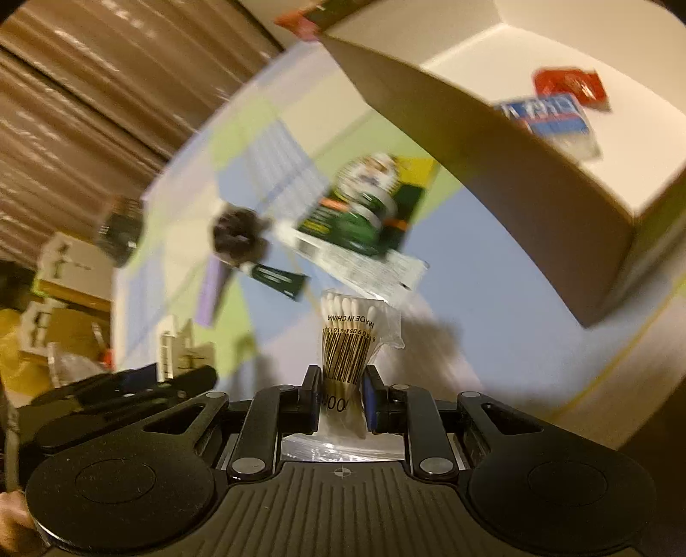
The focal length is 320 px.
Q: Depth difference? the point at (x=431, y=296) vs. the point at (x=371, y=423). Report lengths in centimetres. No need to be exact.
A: around 12cm
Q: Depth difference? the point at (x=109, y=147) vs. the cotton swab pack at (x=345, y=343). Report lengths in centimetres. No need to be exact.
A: around 102cm
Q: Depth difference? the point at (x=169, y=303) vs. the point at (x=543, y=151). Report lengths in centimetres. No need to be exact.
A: around 33cm
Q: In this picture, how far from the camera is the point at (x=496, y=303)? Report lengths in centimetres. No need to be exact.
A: around 19cm
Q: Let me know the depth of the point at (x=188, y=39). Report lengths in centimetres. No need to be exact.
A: around 98cm
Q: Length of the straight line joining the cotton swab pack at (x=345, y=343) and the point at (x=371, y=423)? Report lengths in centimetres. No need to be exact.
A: around 5cm
